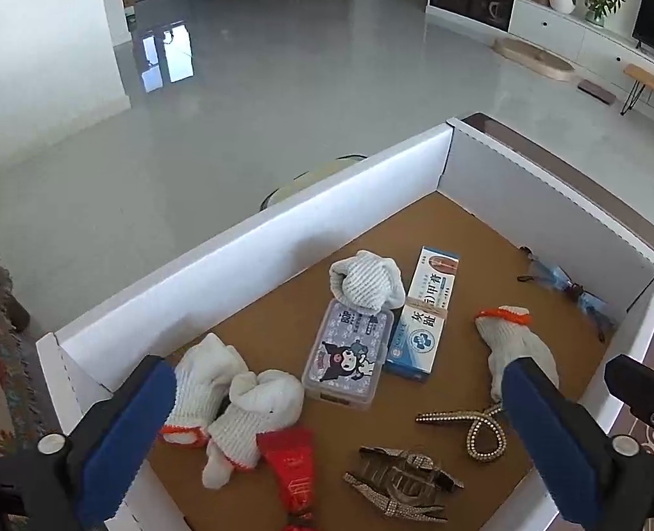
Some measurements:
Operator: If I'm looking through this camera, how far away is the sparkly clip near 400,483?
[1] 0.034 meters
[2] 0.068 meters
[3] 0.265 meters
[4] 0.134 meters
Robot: 3
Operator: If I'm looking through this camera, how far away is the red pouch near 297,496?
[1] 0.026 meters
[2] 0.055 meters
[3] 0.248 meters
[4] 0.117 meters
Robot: 3
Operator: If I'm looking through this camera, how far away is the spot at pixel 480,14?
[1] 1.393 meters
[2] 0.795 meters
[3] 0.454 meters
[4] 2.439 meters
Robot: 4
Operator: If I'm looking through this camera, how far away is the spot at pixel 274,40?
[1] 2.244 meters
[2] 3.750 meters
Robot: 1
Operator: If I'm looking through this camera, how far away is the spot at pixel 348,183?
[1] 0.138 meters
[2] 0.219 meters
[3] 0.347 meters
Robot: 3
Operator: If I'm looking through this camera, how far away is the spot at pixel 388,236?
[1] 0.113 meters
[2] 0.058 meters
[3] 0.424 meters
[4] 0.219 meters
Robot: 3
